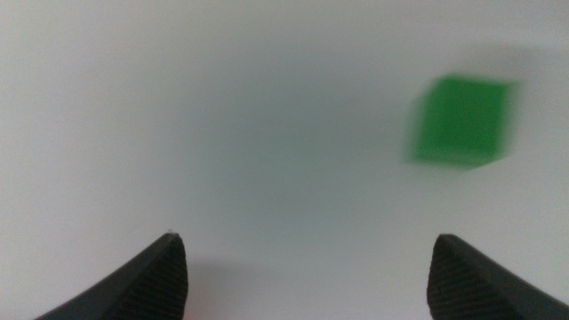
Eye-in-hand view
[request] Gripper-to-green cube alignment offset, please. (in cm)
[reply] 11 centimetres to the right; 2 centimetres up.
